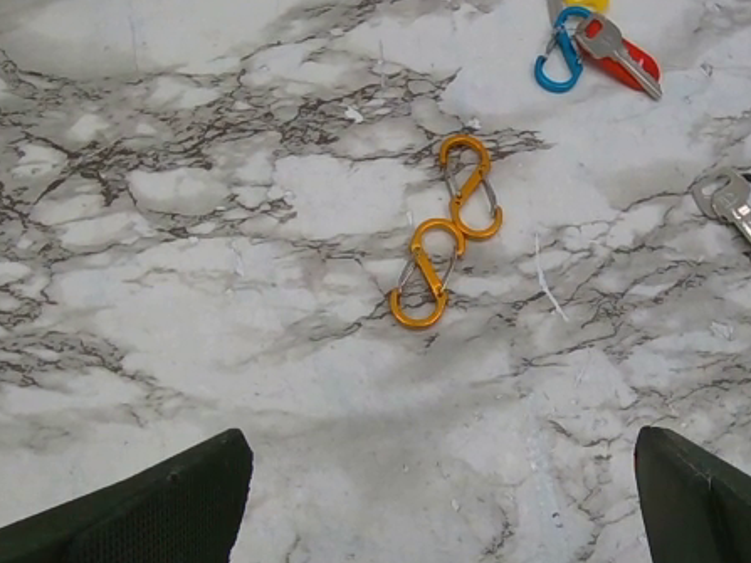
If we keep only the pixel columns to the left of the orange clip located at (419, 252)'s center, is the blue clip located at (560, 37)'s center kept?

no

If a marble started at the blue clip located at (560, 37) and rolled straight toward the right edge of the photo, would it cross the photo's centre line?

no

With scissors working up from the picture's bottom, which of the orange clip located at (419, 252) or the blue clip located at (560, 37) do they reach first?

the orange clip

